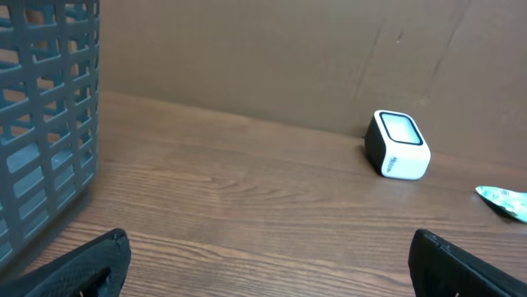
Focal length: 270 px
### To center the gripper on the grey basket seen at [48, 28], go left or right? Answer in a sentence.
Relative to the end effector, the grey basket seen at [48, 28] falls on the left.

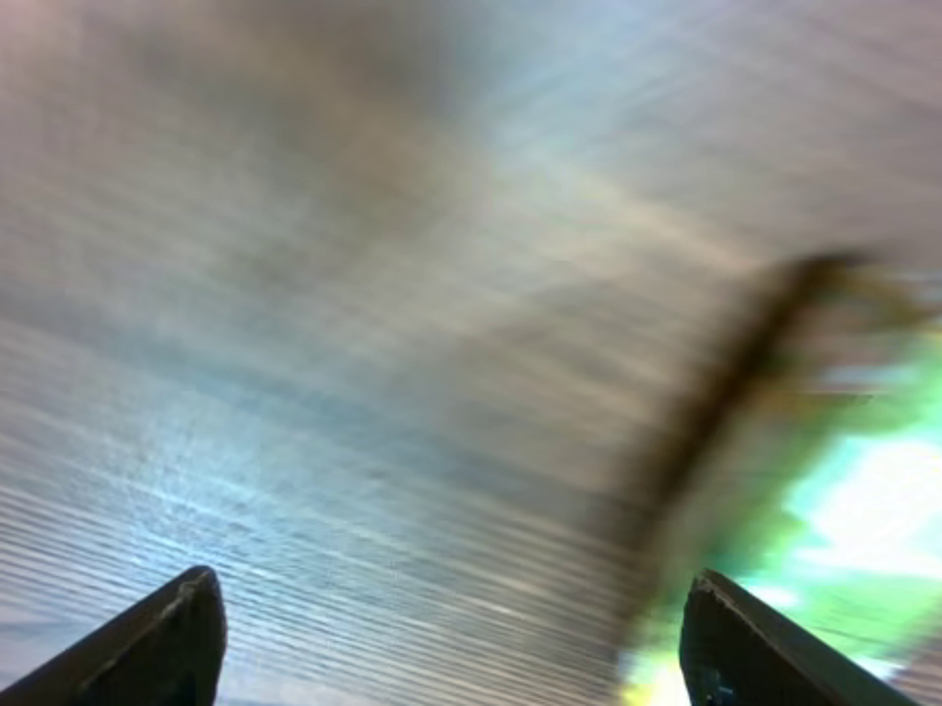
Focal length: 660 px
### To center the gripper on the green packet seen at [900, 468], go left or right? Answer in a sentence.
Relative to the end effector, the green packet seen at [900, 468] falls on the right.

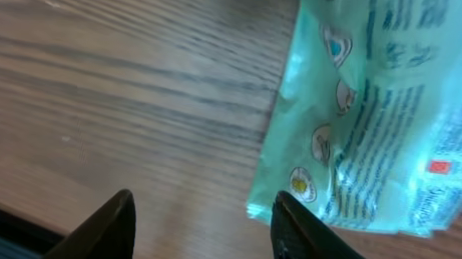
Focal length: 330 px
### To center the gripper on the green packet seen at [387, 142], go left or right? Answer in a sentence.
Relative to the end effector, the green packet seen at [387, 142] falls on the right.

